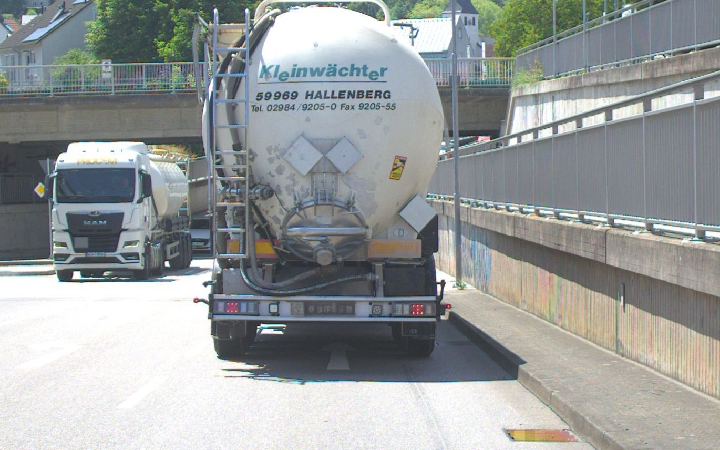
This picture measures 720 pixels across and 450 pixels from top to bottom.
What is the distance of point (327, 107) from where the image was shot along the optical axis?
1785 centimetres

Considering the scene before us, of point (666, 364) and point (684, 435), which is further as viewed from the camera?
point (666, 364)

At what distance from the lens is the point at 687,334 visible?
50.1 feet

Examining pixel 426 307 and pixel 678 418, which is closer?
pixel 678 418

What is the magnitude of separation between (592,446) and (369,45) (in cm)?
654

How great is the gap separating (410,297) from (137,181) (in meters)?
34.7

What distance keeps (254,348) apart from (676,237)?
550 cm

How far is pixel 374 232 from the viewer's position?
57.8 feet

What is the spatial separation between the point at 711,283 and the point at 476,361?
6.64 metres

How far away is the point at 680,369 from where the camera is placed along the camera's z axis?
1561 cm

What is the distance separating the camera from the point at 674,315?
51.9 feet

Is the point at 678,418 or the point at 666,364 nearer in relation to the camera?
the point at 678,418

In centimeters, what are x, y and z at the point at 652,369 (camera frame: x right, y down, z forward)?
(271, 133, 1670)

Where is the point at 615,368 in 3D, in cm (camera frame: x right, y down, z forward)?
(240, 134, 1691)

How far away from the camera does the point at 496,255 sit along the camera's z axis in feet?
121

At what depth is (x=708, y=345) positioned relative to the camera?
14.2 meters

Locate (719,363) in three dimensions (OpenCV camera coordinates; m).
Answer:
(2.78, 1.07, 13.92)

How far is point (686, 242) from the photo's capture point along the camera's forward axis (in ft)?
51.5

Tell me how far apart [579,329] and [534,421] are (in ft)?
29.5

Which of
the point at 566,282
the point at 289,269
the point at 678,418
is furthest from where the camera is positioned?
the point at 566,282

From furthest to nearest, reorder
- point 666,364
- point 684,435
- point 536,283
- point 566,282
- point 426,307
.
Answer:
point 536,283 > point 566,282 > point 426,307 > point 666,364 > point 684,435

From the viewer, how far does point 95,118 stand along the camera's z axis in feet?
241

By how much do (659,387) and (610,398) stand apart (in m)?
0.91
